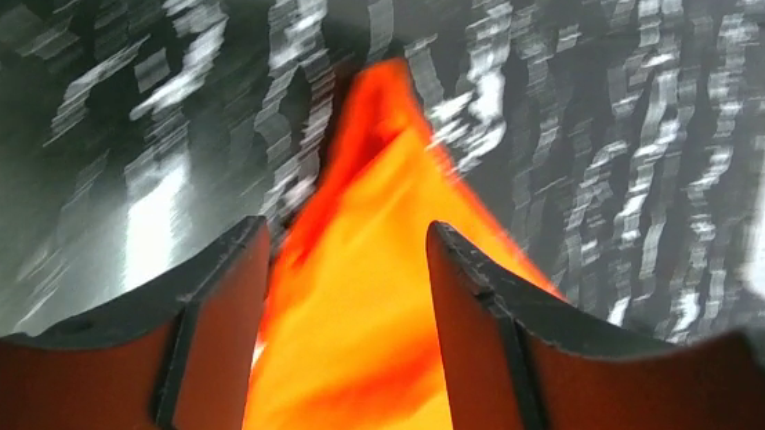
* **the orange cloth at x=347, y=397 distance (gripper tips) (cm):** 17.8
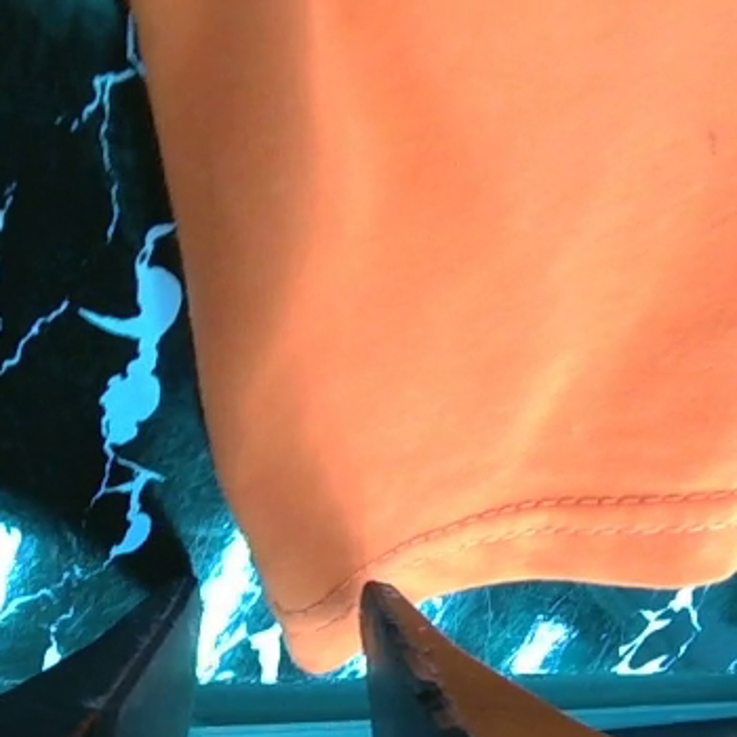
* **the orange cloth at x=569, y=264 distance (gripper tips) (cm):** 7.5
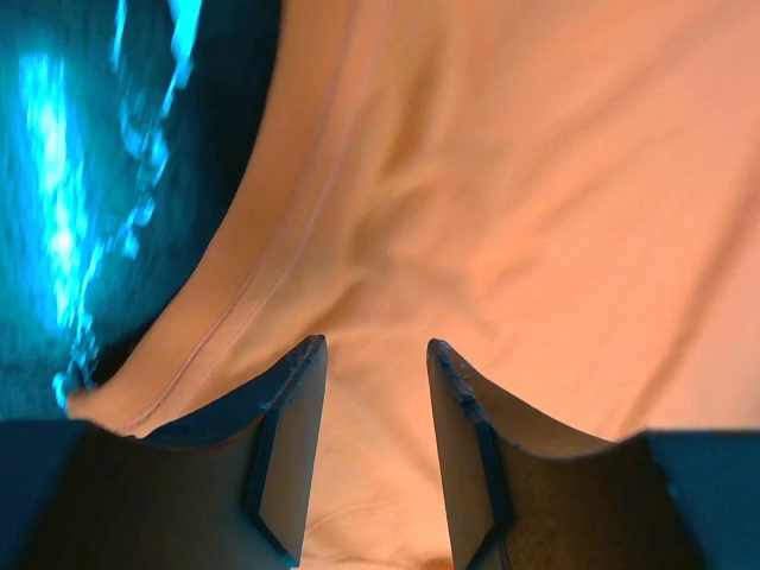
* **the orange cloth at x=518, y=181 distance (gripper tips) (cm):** 8.9
